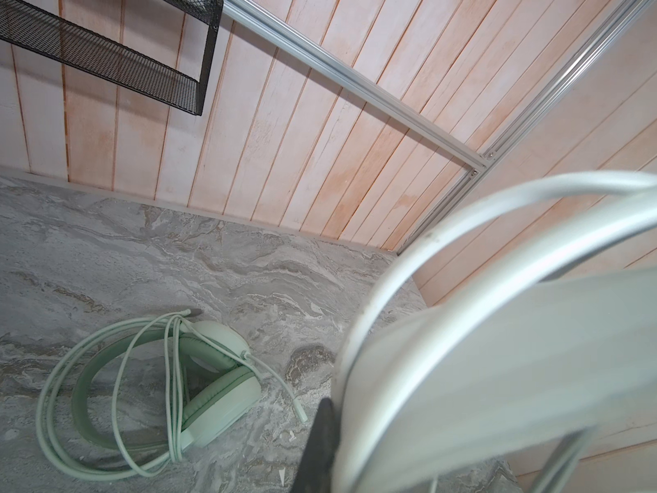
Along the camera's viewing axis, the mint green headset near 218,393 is 33.0 centimeters out.
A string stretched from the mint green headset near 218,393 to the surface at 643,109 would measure 93.0 centimeters.
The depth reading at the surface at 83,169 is 54.4 centimeters.
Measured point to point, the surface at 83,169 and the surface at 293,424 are 58.2 centimeters apart.
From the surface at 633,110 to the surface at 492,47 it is 32.5 centimeters.
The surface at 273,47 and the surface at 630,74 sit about 75.7 centimeters from each other.
